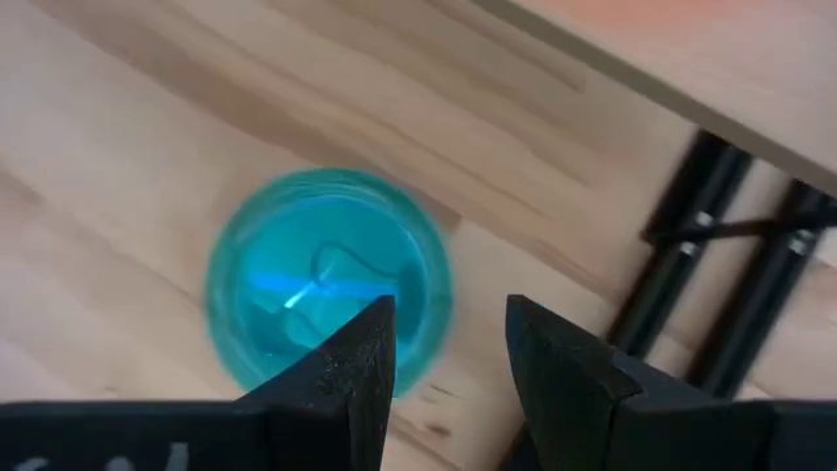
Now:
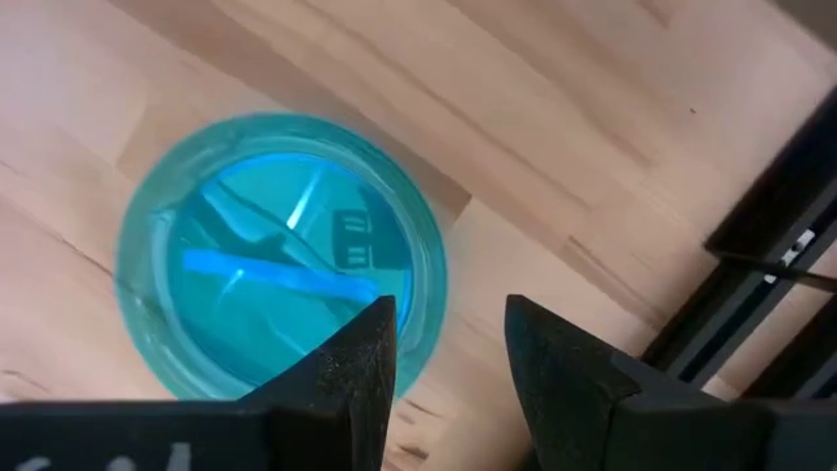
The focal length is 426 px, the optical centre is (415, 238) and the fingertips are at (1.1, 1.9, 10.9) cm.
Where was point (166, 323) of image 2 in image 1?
[242, 335]
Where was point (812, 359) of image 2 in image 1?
[734, 308]
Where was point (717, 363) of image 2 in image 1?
[660, 322]
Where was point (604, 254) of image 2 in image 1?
[565, 249]
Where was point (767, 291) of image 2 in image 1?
[687, 258]
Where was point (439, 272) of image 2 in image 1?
[444, 275]
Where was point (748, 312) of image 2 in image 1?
[677, 276]
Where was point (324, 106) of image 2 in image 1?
[347, 160]
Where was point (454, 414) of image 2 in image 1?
[470, 395]
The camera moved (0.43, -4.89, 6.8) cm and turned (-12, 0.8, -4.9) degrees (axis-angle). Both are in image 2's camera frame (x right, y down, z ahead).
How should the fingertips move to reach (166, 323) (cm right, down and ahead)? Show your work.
Same point in image 1: (242, 335)
Lens distortion: small
With the camera's turn undone = (242, 335) rotated by (12, -0.8, 4.9) degrees = (235, 230)
Disparity in y = 230 − 323 = -93 px
Pixels from centre = 230 − 238 = -8 px
Depth = (focal length × move down − pixels from centre × move ahead) ÷ disparity = (426 × (-4.89) − (-8) × 6.8) ÷ (-93) = (-2083.14 − (-54.4)) ÷ (-93) = -2028.74 ÷ (-93) = 21.8 cm
Right of the camera = (x − centre x) × depth ÷ focal length = (166 − 415) × 21.8 ÷ 426 = -12.7 cm
Down from the camera = (y − centre y) × depth ÷ focal length = (323 − 238) × 21.8 ÷ 426 = 4.3 cm
Offset = (right, down, depth) − fingertips = (-12.7, 4.3, 21.8) − (1.1, 1.9, 10.9) = (-13.8, 2.4, 10.9) cm
Between the fingers? no
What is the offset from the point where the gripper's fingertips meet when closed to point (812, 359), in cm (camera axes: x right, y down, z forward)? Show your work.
Same point in image 1: (734, 308)
Lens distortion: small
With the camera's turn undone = (734, 308) rotated by (12, -0.8, 4.9) degrees = (716, 244)
Disparity in y = 244 − 359 = -115 px
Pixels from centre = 244 − 238 = 6 px
Depth = (focal length × move down − pixels from centre × move ahead) ÷ disparity = (426 × (-4.89) − 6 × 6.8) ÷ (-115) = (-2083.14 − 40.8) ÷ (-115) = -2123.94 ÷ (-115) = 18.5 cm
Right of the camera ≈ 17.5 cm
Down from the camera ≈ 5.3 cm
Offset = (right, down, depth) − fingertips = (17.5, 5.3, 18.5) − (1.1, 1.9, 10.9) = (16.4, 3.4, 7.6) cm
Between the fingers? no
